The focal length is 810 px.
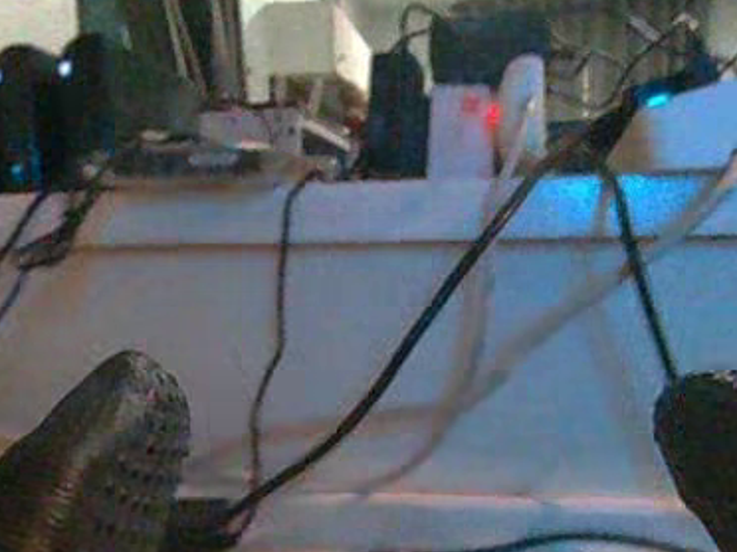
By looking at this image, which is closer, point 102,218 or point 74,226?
point 74,226

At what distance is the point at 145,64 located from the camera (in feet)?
1.998

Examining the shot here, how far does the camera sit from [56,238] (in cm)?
41.6

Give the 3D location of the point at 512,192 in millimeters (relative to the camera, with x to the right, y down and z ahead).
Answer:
(76, -44, 431)

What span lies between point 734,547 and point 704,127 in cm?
36.9

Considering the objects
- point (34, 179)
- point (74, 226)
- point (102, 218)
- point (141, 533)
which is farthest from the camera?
point (34, 179)

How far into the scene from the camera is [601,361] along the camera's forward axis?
18.24 inches

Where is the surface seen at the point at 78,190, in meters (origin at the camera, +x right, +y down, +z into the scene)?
(-0.157, -0.046, 0.438)

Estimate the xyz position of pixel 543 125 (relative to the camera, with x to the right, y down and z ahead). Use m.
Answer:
(0.101, -0.086, 0.469)

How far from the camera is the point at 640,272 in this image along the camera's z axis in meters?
0.381

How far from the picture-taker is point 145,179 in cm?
45.8

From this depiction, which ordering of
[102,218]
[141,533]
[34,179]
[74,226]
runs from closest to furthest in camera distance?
[141,533] → [74,226] → [102,218] → [34,179]

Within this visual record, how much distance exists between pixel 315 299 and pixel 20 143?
0.843 ft

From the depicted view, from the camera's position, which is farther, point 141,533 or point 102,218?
point 102,218

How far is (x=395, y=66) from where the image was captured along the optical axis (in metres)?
0.533

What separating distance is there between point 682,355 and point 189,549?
12.12 inches

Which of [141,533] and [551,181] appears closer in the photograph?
[141,533]

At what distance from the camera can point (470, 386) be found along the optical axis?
48.0cm

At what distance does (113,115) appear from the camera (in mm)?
558

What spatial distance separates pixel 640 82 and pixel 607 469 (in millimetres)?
227

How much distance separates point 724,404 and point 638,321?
384 mm

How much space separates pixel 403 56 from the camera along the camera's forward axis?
533 mm

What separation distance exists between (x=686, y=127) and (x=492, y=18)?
0.153m
